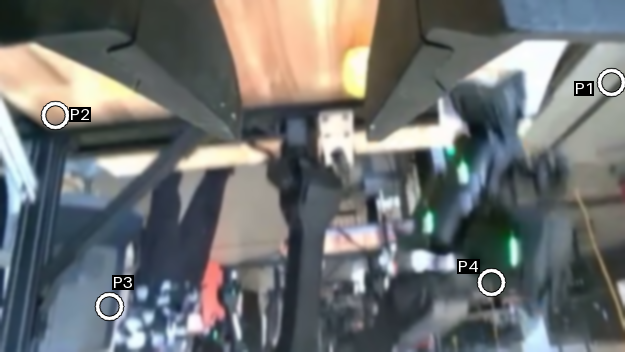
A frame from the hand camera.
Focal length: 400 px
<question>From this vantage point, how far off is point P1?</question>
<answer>~7.1ft.</answer>
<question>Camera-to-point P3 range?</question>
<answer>~7.0ft.</answer>
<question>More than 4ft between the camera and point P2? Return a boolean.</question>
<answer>False</answer>
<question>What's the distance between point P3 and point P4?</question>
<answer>~7.4ft.</answer>
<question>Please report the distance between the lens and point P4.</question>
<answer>~1.1ft.</answer>
